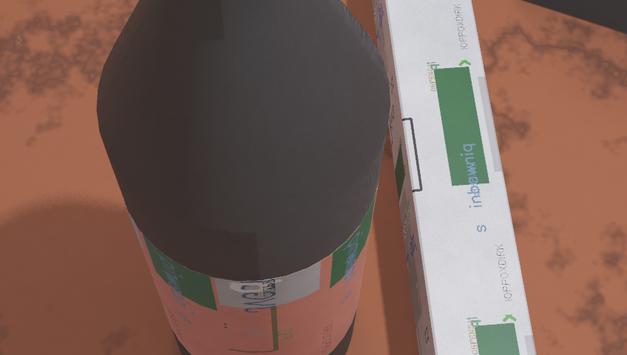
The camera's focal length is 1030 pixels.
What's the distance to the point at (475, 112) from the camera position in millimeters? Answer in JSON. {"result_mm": 429}
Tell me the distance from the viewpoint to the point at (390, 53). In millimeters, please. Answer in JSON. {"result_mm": 451}
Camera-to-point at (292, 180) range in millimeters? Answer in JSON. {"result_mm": 243}
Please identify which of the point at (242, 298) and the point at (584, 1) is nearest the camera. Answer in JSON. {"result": "point at (242, 298)"}
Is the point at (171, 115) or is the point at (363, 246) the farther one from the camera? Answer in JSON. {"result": "point at (363, 246)"}
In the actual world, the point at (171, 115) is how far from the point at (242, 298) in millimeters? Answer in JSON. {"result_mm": 82}
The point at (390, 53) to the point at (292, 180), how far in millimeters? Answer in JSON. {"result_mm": 218}
